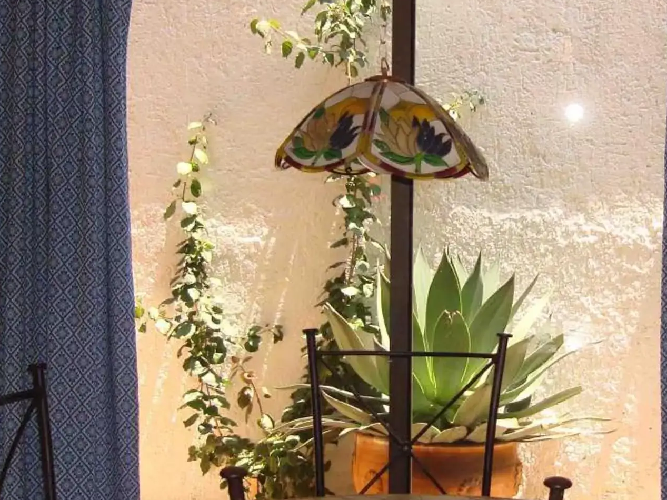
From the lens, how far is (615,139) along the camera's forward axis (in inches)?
168

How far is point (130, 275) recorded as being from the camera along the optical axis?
3.88 meters

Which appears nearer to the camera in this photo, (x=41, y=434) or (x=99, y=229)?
(x=41, y=434)

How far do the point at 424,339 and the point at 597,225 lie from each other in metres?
0.63

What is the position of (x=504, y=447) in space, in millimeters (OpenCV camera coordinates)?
(500, 580, 4261)

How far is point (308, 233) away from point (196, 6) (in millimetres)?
841

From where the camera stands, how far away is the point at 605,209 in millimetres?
4283

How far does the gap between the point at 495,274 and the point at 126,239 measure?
110cm

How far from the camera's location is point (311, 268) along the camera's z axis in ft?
16.1

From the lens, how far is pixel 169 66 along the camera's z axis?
498 cm

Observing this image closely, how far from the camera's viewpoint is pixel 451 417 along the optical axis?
4216 millimetres

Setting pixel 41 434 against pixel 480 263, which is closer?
pixel 41 434

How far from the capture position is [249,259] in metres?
5.01

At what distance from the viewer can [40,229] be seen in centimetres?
387

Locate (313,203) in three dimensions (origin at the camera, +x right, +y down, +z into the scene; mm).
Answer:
(-64, -152, 4878)

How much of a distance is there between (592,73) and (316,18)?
1.01 m

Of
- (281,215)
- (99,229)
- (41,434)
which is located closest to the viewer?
(41,434)

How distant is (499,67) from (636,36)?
41cm

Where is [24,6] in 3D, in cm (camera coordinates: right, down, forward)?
(-78, -62, 383)

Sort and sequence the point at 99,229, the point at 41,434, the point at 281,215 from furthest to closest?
the point at 281,215 > the point at 99,229 > the point at 41,434

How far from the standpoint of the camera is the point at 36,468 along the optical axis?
12.9 ft

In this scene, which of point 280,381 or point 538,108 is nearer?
point 538,108

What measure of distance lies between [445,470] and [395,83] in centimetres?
194
